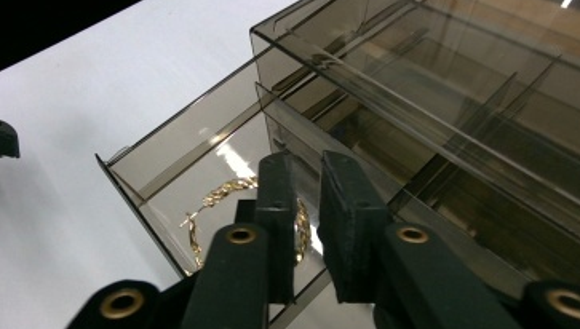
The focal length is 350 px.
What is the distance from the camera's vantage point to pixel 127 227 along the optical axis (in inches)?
8.27

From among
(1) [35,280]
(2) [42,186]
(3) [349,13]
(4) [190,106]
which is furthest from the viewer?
(2) [42,186]

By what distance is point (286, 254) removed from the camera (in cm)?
7.7

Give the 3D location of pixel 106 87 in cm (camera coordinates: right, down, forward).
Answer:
(-15.6, -6.6, 28.6)

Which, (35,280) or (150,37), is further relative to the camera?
(150,37)

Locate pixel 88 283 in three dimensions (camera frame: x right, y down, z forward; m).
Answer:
(-0.114, 0.067, 0.191)

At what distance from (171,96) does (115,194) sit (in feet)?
0.300

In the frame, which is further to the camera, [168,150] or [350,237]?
[168,150]

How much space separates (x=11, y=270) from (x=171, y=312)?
204 millimetres

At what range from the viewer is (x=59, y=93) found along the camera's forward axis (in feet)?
0.936

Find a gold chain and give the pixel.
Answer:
[216, 198]

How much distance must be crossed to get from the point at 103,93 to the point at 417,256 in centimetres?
29.3

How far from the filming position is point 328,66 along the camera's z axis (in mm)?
122

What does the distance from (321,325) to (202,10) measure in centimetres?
30.6

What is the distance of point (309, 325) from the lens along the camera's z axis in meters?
0.173

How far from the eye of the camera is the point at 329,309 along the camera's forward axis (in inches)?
6.96

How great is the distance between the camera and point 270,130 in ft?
0.544

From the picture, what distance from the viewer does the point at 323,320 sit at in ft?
0.570
